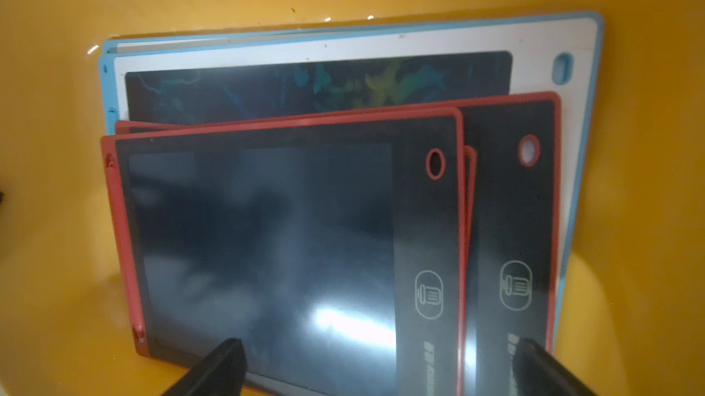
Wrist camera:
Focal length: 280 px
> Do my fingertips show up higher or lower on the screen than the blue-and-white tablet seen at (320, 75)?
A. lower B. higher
A
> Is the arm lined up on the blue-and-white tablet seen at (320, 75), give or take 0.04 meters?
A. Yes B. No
B
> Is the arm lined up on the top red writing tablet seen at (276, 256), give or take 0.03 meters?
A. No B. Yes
A
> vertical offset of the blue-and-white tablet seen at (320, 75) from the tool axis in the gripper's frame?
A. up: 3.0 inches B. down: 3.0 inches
A
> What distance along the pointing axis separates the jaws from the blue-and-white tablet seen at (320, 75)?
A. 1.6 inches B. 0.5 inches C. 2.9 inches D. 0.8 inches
C
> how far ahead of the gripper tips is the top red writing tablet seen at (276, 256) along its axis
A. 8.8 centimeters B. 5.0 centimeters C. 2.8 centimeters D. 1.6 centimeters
B
